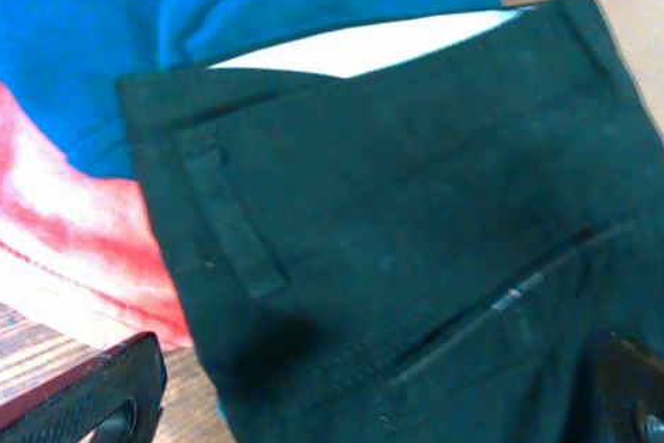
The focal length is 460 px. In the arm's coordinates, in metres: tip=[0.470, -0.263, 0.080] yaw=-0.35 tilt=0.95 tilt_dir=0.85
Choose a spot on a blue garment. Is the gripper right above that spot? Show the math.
Blue garment: at (79, 10)
Going straight down, the gripper lands at: (315, 369)
Error right in the image ≈ -0.088 m
Error up in the image ≈ 0.106 m
Image right, in the arm's axes = (cos(yaw), sin(yaw)) = (cos(-0.35), sin(-0.35)) = (0.939, -0.343)
Image up, in the arm's axes = (-sin(yaw), cos(yaw)) = (0.343, 0.939)
Move = error right × image right + error up × image up = -0.088 × (0.939, -0.343) + 0.106 × (0.343, 0.939) = (-0.046, 0.130) m
Target = tip + move = (0.470, -0.263) + (-0.046, 0.130) = (0.424, -0.133) m
Length of the move = √((-0.046)² + 0.130²) = 0.138 m
Lined up (within 0.02 m)? 0.138 ≥ 0.02, so no
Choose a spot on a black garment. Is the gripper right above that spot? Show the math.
Black garment: at (428, 218)
Going straight down, the gripper lands at: (315, 369)
Error right in the image ≈ 0.034 m
Error up in the image ≈ 0.051 m
Image right, in the arm's axes = (cos(yaw), sin(yaw)) = (cos(-0.35), sin(-0.35)) = (0.939, -0.343)
Image up, in the arm's axes = (-sin(yaw), cos(yaw)) = (0.343, 0.939)
Move = error right × image right + error up × image up = 0.034 × (0.939, -0.343) + 0.051 × (0.343, 0.939) = (0.049, 0.036) m
Target = tip + move = (0.470, -0.263) + (0.049, 0.036) = (0.519, -0.227) m
Length of the move = √(0.049² + 0.036²) = 0.061 m
Lined up (within 0.02 m)? 0.061 ≥ 0.02, so no
